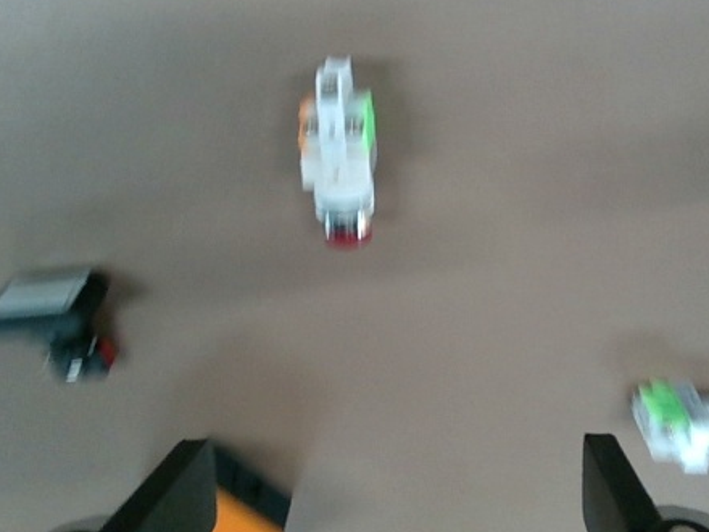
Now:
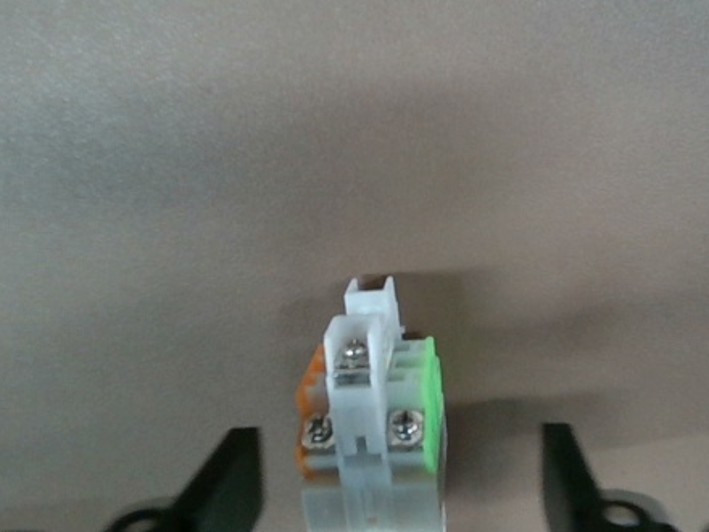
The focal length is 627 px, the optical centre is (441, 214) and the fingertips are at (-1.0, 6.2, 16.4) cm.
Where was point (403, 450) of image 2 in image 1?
[353, 140]
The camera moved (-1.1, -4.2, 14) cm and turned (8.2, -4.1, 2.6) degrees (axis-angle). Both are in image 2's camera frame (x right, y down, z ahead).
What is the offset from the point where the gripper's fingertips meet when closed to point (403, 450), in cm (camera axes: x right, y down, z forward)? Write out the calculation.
Same point in image 1: (353, 140)
Lens distortion: small
With the camera's turn undone = (353, 140) rotated by (-8.2, 4.1, -2.6) degrees = (398, 233)
Parallax in y = 233 - 450 = -217 px
Pixels from centre = 233 - 214 = 19 px
Depth = (focal length · move down - pixels from centre · move ahead) / parallax = (627 · (-4.2) - 19 · 14) / (-217) = (-2633.4 - 266) / (-217) = -2899.4 / (-217) = 13.4 cm
Right of the camera = (x - centre x) · depth / focal length = (403 - 441) · 13.4 / 627 = -0.8 cm
Down from the camera = (y - centre y) · depth / focal length = (450 - 214) · 13.4 / 627 = 5.0 cm
From the fingertips = (right, down, depth) - fingertips = (-0.8, 5.0, 13.4) - (-1.0, 6.2, 16.4) = (0.2, -1.2, -3.0) cm
Between the fingers? maybe
